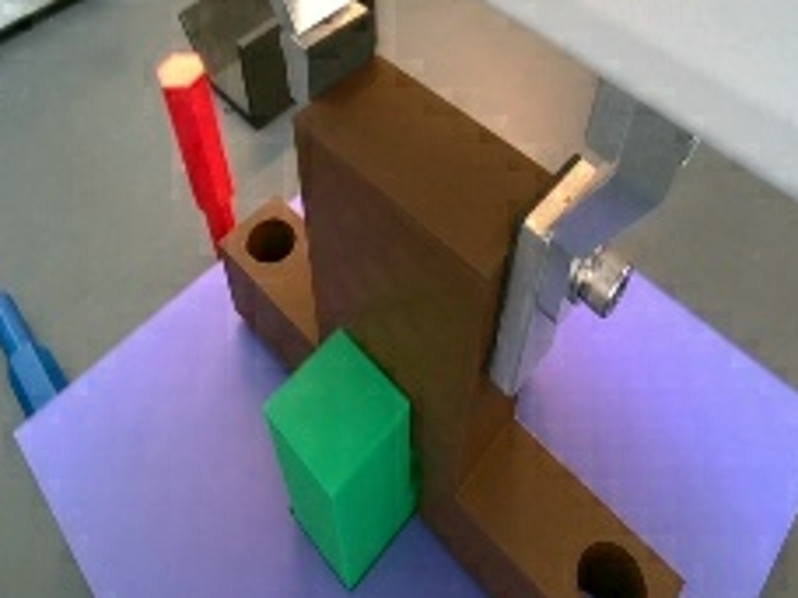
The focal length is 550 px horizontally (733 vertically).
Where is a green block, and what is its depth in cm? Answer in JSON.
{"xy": [341, 431], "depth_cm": 15.0}
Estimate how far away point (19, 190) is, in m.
0.367
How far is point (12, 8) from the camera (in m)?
0.451
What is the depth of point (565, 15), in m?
0.068
